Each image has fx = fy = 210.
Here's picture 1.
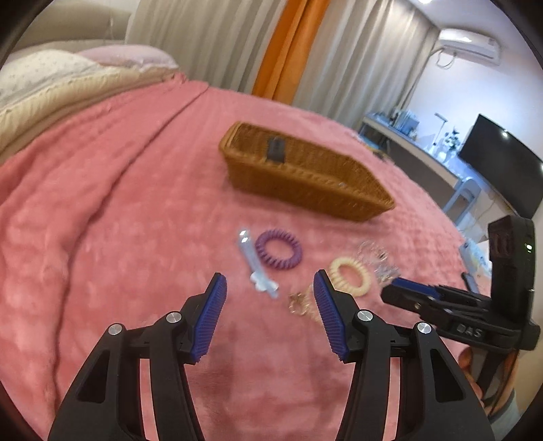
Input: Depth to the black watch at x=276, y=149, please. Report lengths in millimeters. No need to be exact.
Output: 269 mm
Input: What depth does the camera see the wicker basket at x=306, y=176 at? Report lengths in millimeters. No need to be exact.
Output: 256 mm
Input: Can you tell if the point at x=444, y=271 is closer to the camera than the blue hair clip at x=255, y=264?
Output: No
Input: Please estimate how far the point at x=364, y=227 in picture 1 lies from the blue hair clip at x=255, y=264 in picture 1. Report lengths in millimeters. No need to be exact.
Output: 218 mm
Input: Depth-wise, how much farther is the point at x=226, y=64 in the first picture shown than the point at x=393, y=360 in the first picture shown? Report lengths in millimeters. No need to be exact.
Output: 1290 mm
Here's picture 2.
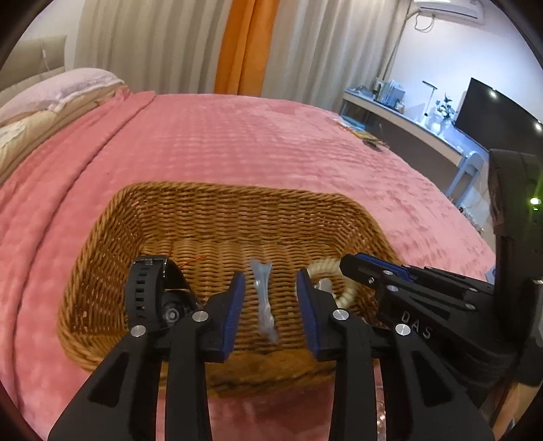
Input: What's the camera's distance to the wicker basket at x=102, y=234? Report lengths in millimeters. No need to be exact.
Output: 136 mm
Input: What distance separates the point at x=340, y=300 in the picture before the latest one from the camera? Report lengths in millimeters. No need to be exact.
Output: 88 mm
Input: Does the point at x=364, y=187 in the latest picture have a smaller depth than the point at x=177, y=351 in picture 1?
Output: No
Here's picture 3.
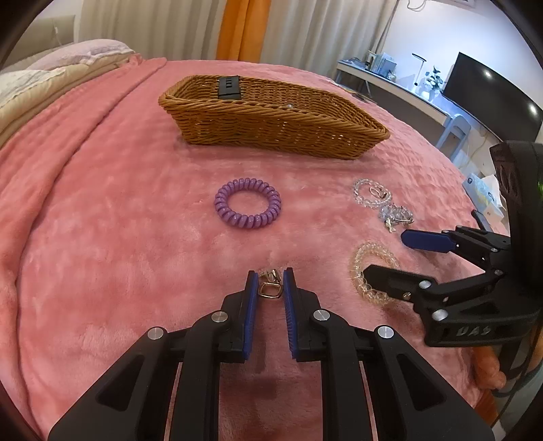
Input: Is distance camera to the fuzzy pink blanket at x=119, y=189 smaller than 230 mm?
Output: Yes
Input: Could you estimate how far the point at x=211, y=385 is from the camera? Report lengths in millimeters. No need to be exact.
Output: 45 mm
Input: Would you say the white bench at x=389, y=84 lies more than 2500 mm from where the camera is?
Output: No
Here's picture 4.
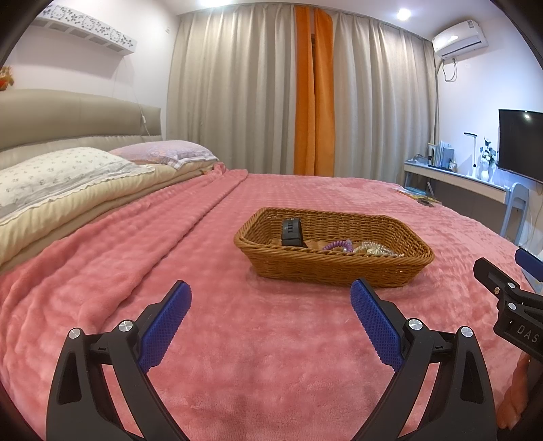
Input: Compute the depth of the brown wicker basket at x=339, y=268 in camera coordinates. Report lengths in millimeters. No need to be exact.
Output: 253 mm
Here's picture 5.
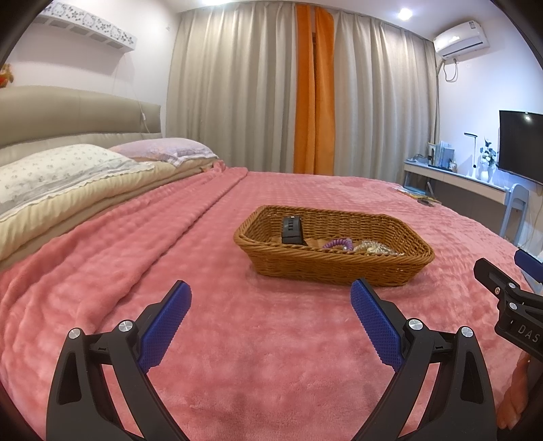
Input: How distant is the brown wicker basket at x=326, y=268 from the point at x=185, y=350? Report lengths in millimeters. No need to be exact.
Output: 192 mm
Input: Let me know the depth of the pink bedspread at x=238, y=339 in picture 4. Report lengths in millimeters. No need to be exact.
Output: 185 mm
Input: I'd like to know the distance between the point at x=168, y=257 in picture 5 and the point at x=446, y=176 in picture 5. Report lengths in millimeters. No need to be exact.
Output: 1958 mm
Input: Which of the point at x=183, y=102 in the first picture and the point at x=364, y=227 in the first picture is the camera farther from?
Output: The point at x=183, y=102 in the first picture
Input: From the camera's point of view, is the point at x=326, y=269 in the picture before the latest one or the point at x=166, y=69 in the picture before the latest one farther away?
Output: The point at x=166, y=69 in the picture before the latest one
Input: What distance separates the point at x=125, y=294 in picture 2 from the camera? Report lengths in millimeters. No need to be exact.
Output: 94 mm
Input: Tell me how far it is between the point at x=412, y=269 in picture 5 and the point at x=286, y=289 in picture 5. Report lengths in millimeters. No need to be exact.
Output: 176 mm
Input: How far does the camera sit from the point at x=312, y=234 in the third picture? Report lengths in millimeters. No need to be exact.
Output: 161 mm
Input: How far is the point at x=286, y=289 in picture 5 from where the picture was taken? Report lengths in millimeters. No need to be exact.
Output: 264 mm
